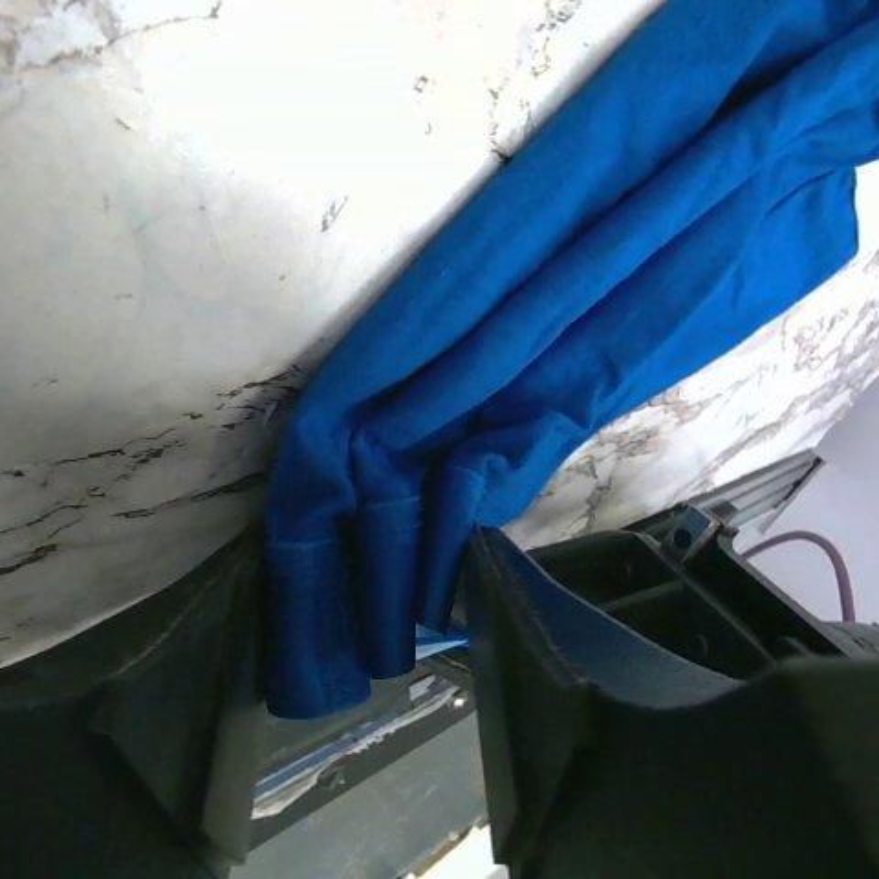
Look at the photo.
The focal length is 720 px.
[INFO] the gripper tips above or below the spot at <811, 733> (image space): above
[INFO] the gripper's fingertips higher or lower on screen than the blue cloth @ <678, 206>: lower
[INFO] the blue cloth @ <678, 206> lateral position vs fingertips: 55 millimetres right
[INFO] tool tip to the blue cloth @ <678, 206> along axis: 30 millimetres
